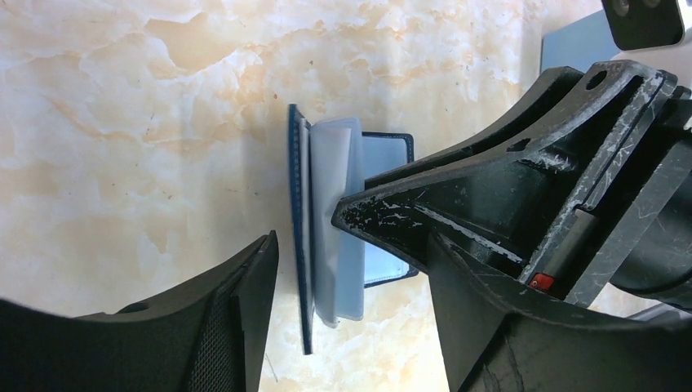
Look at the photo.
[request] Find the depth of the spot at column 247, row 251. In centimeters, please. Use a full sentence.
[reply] From the viewpoint of this photo, the spot at column 247, row 251 is 11.9 centimeters away.
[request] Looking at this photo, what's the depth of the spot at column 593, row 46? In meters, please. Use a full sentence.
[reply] The spot at column 593, row 46 lies at roughly 0.302 meters from the camera.
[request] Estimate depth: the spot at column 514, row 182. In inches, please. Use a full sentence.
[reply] From the lens, the spot at column 514, row 182 is about 5.5 inches away.
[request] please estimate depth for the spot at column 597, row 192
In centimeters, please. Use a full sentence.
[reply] The spot at column 597, row 192 has a depth from the camera of 12.3 centimeters.
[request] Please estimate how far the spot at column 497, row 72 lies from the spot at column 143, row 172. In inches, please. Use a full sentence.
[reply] The distance of the spot at column 497, row 72 from the spot at column 143, row 172 is about 11.3 inches.
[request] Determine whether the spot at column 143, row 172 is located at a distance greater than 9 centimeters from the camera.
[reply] Yes
